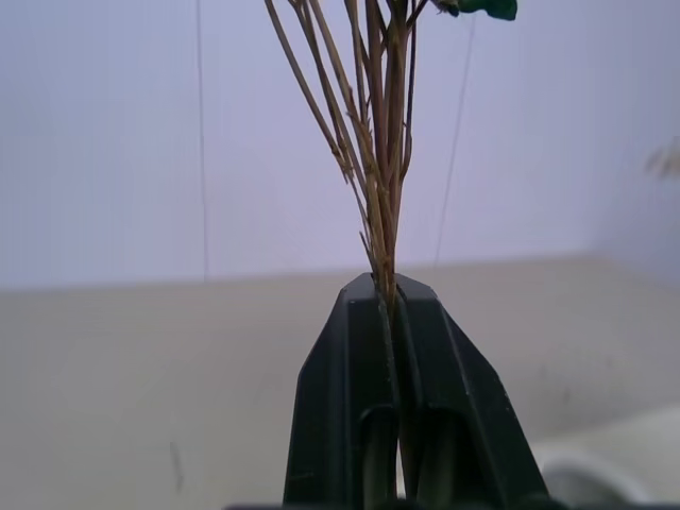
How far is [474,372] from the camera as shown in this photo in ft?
0.218

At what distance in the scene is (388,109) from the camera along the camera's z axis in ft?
0.255

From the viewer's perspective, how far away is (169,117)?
50.8 cm

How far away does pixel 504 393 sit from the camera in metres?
0.065

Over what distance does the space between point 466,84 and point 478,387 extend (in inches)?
24.81

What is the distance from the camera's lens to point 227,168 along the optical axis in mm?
549

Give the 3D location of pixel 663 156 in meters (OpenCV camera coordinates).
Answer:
(0.631, -0.195, 0.806)

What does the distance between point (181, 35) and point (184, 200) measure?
0.196m

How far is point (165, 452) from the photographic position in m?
0.296

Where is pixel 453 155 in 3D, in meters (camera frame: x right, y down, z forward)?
(0.176, -0.157, 0.650)

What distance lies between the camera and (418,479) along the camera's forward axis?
0.068 meters

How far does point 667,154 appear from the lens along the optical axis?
80.7cm

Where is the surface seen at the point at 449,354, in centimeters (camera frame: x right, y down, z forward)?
(1.8, 1.6, 6.8)

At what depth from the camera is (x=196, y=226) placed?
563 mm

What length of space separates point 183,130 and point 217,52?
101 mm
